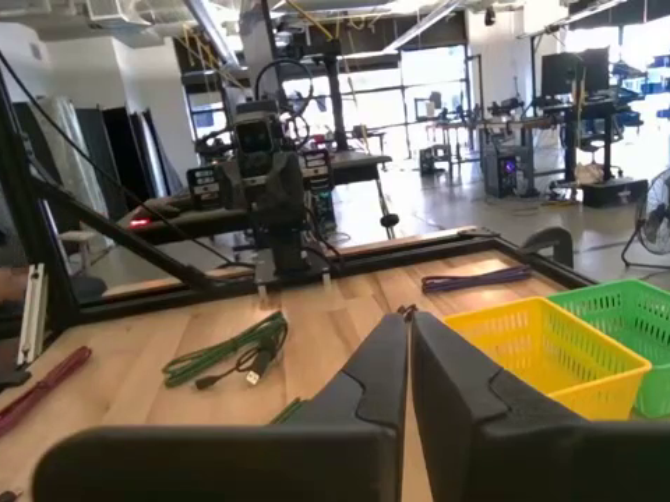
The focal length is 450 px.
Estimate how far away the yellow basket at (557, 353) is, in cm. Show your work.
Physical size: about 15.3 cm
Opposite edges: (484, 309), (633, 400)
Apparent size = sqrt((633 - 484)^2 + (400 - 309)^2) = 175 px
Depth = focal length * physical size / apparent size = 450 * 15.3 / 175 = 39.3 cm
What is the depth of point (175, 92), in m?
4.47
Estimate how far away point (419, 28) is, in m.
4.37
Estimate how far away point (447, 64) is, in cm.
460.2
